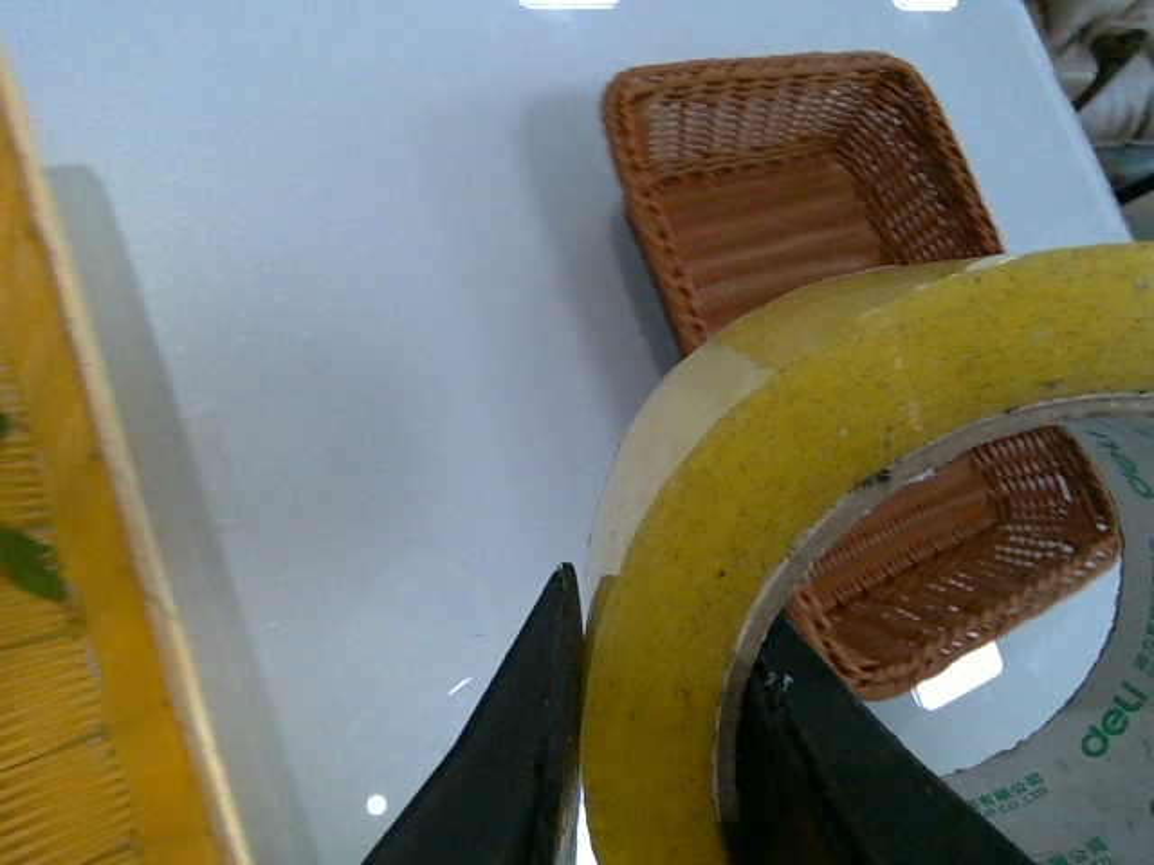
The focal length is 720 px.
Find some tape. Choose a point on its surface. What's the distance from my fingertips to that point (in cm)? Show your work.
Where the fingertips would meet: pixel (639, 594), depth ~ 10.2 cm
Tape: pixel (862, 373), depth ~ 7.0 cm
Forward = object depth - fingertip depth = 7.0 - 10.2 = -3.2 cm
Right of the fingertips ~ 1.9 cm
Down from the fingertips ~ -2.8 cm
Total distance = sqrt(forward**2 + right**2 + down**2) = sqrt((-3.2)**2 + 1.9**2 + (-2.8)**2) = 4.7 cm
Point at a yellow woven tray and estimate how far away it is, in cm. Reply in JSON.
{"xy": [98, 779], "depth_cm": 26.0}
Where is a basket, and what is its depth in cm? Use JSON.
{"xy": [776, 175], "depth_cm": 45.0}
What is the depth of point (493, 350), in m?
0.385
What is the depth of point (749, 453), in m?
0.072
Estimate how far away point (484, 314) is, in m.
0.389
